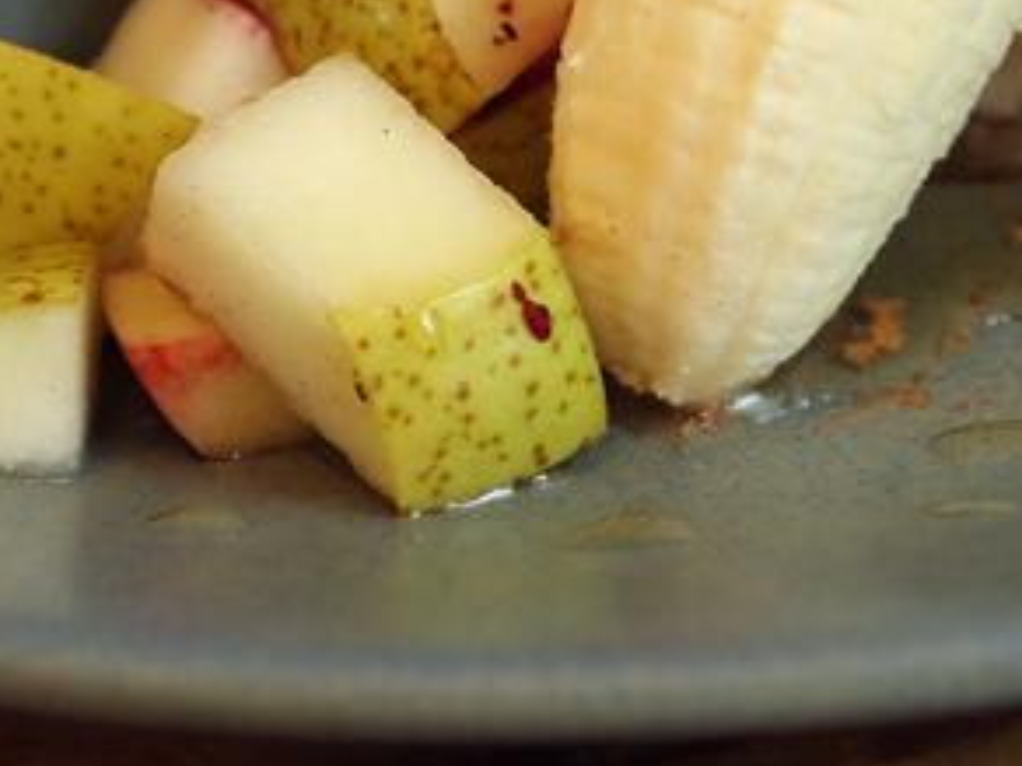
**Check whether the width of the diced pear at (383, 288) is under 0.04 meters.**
Yes

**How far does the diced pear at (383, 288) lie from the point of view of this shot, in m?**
0.399 meters

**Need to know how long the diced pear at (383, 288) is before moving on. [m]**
0.035 meters

